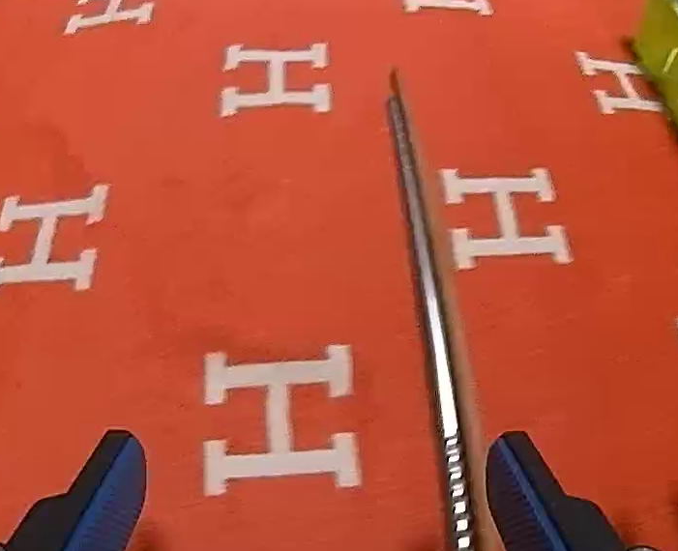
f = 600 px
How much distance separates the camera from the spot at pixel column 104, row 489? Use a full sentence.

The estimated depth of the spot at pixel column 104, row 489 from the camera is 9.7 cm.

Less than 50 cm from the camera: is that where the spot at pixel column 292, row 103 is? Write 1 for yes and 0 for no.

1

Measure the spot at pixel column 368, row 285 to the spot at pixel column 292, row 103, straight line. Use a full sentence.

Measured in 3D, the distance from the spot at pixel column 368, row 285 to the spot at pixel column 292, row 103 is 9.1 cm.

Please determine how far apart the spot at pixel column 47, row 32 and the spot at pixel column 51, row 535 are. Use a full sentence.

Between the spot at pixel column 47, row 32 and the spot at pixel column 51, row 535, the distance is 27.2 cm.

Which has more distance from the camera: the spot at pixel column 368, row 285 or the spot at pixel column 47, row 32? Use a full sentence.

Between the spot at pixel column 47, row 32 and the spot at pixel column 368, row 285, the object deeper in the scene is the spot at pixel column 47, row 32.

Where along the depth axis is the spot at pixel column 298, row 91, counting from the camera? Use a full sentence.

The photo places the spot at pixel column 298, row 91 at a depth of 24.7 cm.

